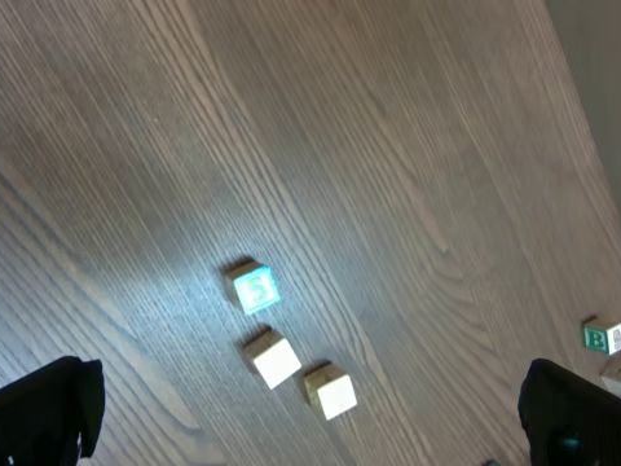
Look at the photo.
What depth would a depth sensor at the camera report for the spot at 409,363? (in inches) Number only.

16.3

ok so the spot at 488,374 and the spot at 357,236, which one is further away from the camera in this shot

spot at 488,374

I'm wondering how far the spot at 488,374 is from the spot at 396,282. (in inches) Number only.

6.4

